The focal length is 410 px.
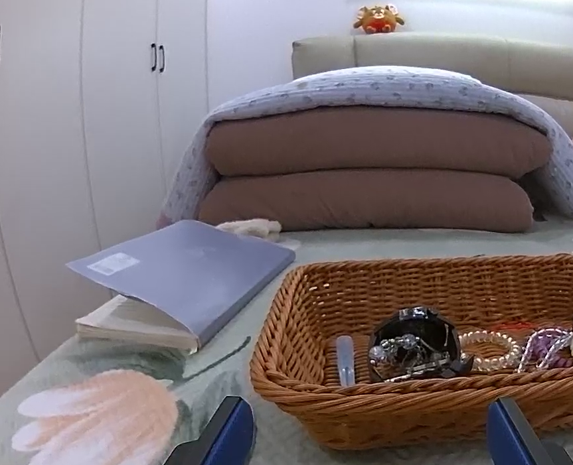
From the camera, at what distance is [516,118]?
0.644m

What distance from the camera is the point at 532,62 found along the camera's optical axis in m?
1.452

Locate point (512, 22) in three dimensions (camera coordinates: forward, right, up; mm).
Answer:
(1586, 1012, 1079)

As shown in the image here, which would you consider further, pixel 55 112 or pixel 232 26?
pixel 232 26

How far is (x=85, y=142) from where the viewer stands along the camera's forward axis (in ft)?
4.176

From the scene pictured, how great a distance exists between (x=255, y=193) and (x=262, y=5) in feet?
5.355

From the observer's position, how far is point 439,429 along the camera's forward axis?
18.8 cm

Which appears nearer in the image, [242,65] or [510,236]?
[510,236]

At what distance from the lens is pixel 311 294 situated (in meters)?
0.338

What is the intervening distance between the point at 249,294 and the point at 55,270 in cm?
97.8

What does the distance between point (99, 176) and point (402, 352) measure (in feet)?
4.519

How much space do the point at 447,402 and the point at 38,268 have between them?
123.2 centimetres

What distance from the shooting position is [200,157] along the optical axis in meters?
0.765

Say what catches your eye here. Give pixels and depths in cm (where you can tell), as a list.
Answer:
- black bracelet (415, 335)
- clear tube (345, 359)
- pearl bracelet (491, 349)
- grey-blue book (182, 286): 41.7 cm

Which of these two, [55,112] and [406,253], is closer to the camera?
[406,253]

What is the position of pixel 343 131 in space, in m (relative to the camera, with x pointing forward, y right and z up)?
(0.692, 0.093, 0.177)

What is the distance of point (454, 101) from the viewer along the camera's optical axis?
2.149ft

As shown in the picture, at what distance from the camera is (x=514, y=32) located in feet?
5.234
